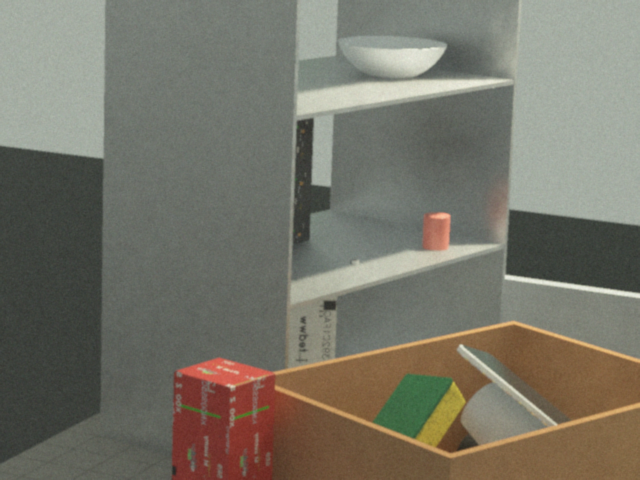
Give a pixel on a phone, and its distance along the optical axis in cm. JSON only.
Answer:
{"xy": [514, 386], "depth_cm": 198.2}

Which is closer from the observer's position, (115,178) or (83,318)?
(115,178)

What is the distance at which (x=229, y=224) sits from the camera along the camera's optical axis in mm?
2110

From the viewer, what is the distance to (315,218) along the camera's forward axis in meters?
2.521

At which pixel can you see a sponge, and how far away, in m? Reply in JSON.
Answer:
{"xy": [421, 408], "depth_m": 1.854}

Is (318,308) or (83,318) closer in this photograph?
(318,308)

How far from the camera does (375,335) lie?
2.564 metres

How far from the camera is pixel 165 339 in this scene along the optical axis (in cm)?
220.0

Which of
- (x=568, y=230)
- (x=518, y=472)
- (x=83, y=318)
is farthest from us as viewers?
(x=568, y=230)

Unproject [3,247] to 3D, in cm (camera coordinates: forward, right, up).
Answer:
(588.0, -97.7, -2.3)

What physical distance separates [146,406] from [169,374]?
59mm

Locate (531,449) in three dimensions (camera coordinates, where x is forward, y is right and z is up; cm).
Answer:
(181.8, 20.2, -20.0)

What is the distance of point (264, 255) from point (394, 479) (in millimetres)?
373

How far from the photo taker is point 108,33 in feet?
7.156

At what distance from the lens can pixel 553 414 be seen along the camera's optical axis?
6.471 feet

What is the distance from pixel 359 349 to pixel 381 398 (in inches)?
19.57

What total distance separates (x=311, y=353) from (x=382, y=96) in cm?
33.8

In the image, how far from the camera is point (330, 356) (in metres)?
2.321

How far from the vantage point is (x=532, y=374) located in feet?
7.208
